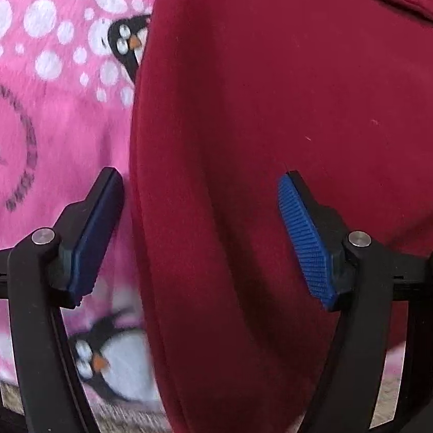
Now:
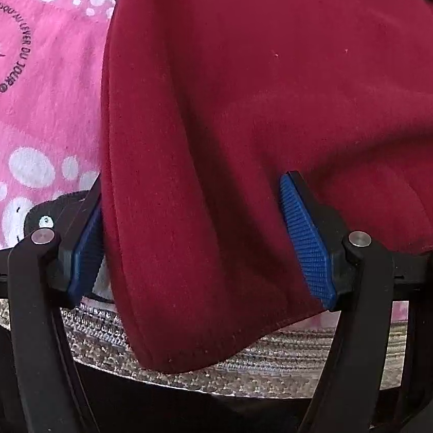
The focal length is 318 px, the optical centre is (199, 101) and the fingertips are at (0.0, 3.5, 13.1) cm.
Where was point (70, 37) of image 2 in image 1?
[82, 133]
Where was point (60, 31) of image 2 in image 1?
[69, 124]
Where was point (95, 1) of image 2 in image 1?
[107, 78]
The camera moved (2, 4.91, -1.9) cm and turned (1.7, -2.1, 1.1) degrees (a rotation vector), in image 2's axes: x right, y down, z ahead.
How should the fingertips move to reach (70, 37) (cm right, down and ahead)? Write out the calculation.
Same point in image 1: (82, 133)
Lens distortion: significant, but it mostly cancels in the depth
With the camera's turn undone = (82, 133) rotated by (-1.7, 2.1, -1.1) degrees = (95, 144)
Shift in y = 144 - 37 = 107 px
Pixels from centre = 144 - 101 = 43 px
Depth = (focal length * move down - pixels from centre * move ahead) / shift = (318 * 4.91 - 43 * (-1.9)) / 107 = (1561.38 - (-81.7)) / 107 = 1643.08 / 107 = 15.4 cm
Right of the camera: about -6.7 cm
Down from the camera: about -3.3 cm
From the fingertips = (right, down, depth) - fingertips = (-6.7, -3.3, 15.4) - (0.0, 3.5, 13.1) = (-6.7, -6.8, 2.3) cm
Would the fingertips close on that exact spot? no
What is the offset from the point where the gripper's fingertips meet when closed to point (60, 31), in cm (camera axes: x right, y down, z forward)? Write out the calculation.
Same point in image 1: (69, 124)
Lens distortion: too large to triangulate
Estimated depth: about 14.4 cm
Right of the camera: about -6.9 cm
Down from the camera: about -3.4 cm
From the fingertips = (right, down, depth) - fingertips = (-6.9, -3.4, 14.4) - (0.0, 3.5, 13.1) = (-6.9, -6.9, 1.3) cm
Would the fingertips close on that exact spot? no
